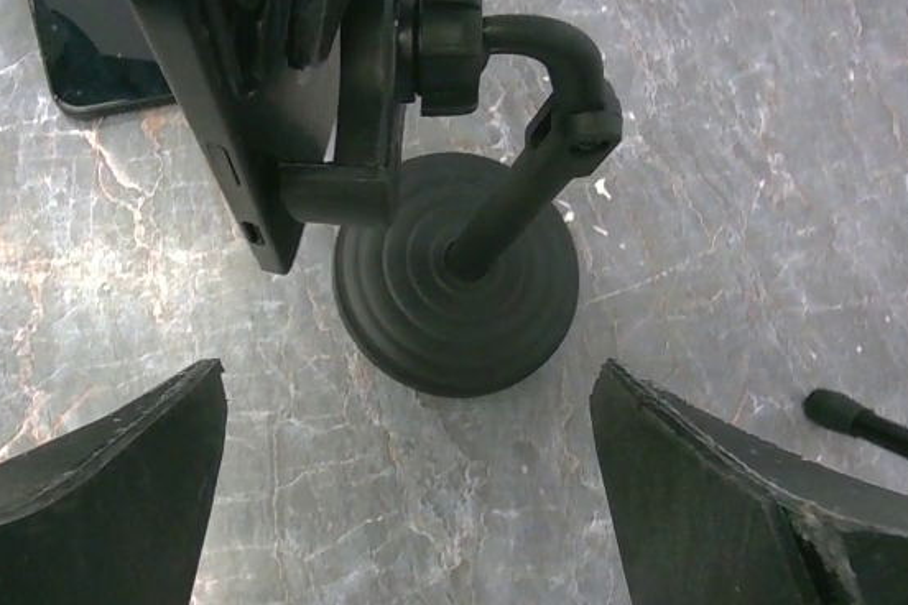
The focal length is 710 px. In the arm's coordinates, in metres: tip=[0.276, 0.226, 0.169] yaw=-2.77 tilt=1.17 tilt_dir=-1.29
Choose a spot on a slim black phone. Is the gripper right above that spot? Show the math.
Slim black phone: at (107, 79)
Spot straight below the gripper: (332, 430)
Error right in the picture: about -0.105 m
Error up in the picture: about 0.150 m
Picture right, in the arm's axes = (cos(yaw), sin(yaw)) = (cos(-2.77), sin(-2.77)) = (-0.932, -0.363)
Picture up, in the arm's axes = (-sin(yaw), cos(yaw)) = (0.363, -0.932)
Move = error right * picture right + error up * picture up = -0.105 * (-0.932, -0.363) + 0.150 * (0.363, -0.932) = (0.152, -0.102) m
Goal = tip + move = (0.276, 0.226) + (0.152, -0.102) = (0.428, 0.124) m
Distance to move = sqrt(0.152^2 + (-0.102)^2) = 0.183 m
Lined up (within 0.02 m)? 0.183 >= 0.02, so no
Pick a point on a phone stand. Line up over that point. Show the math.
Phone stand: at (456, 260)
Spot straight below the gripper: (332, 430)
Error right in the picture: about 0.048 m
Error up in the picture: about 0.070 m
Picture right, in the arm's axes = (cos(yaw), sin(yaw)) = (cos(-2.77), sin(-2.77)) = (-0.932, -0.363)
Picture up, in the arm's axes = (-sin(yaw), cos(yaw)) = (0.363, -0.932)
Move = error right * picture right + error up * picture up = 0.048 * (-0.932, -0.363) + 0.070 * (0.363, -0.932) = (-0.019, -0.083) m
Goal = tip + move = (0.276, 0.226) + (-0.019, -0.083) = (0.257, 0.143) m
Distance to move = sqrt((-0.019)^2 + (-0.083)^2) = 0.085 m
Lined up before the move (within 0.02 m)? 0.085 >= 0.02, so no
